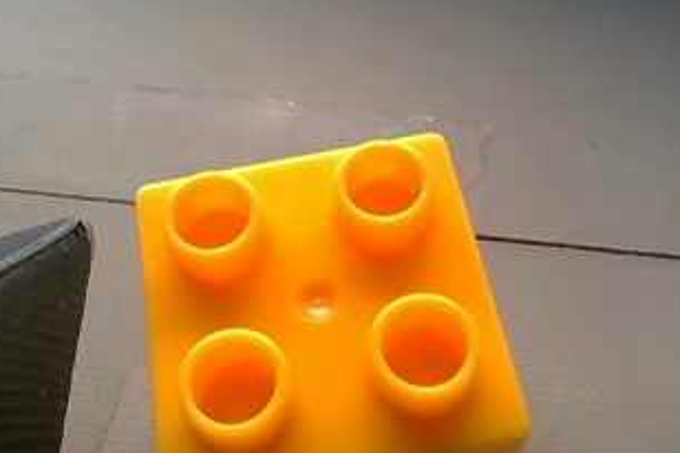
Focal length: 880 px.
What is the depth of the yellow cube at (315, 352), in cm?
8.7
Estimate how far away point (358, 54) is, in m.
0.153
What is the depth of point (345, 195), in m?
0.091
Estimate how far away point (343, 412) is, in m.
0.084
